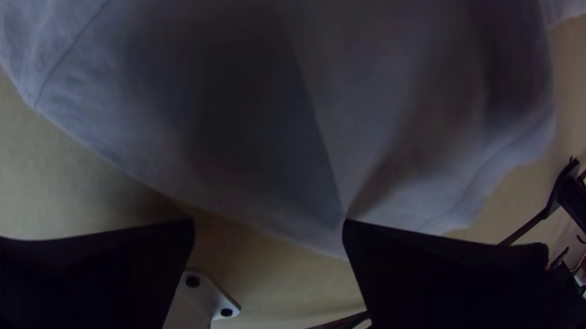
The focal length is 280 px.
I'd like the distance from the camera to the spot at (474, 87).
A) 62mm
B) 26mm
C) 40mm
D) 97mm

D

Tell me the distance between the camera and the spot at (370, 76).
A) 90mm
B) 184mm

A

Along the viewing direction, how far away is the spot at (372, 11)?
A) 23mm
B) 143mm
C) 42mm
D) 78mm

D

